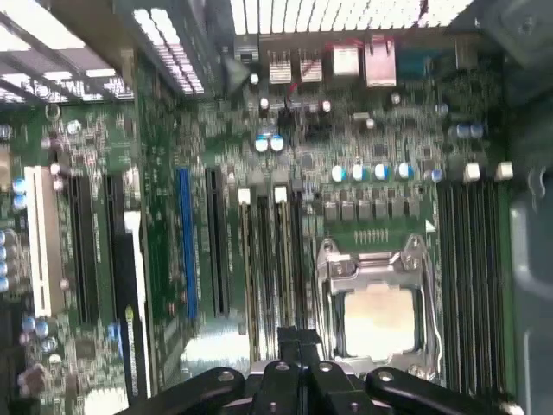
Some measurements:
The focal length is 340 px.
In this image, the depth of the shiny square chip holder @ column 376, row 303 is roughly 21.0 cm.
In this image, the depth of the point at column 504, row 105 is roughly 21.5 cm.
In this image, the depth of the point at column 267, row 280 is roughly 21.2 cm.
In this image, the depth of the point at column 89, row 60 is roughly 15.4 cm.
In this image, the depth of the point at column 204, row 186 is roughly 21.2 cm.
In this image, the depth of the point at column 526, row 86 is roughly 19.6 cm.
